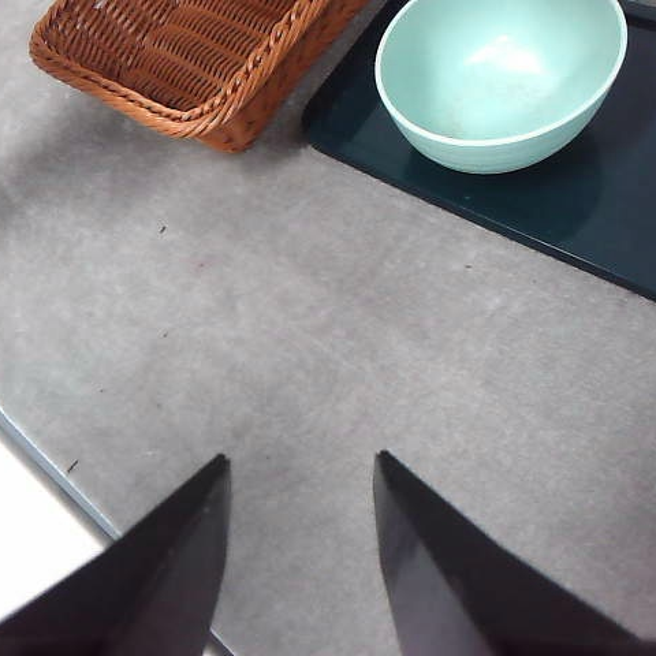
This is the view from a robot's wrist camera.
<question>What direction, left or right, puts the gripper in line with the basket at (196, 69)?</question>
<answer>left</answer>
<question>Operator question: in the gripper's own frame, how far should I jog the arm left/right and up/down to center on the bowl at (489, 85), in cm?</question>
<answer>11.2 right, 7.2 up</answer>
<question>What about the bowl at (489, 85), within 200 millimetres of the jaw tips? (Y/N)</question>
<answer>N</answer>
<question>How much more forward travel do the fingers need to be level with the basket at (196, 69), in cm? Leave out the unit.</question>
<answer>37.7</answer>
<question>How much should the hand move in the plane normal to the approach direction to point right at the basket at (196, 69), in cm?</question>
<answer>7.4 left, 8.4 up</answer>
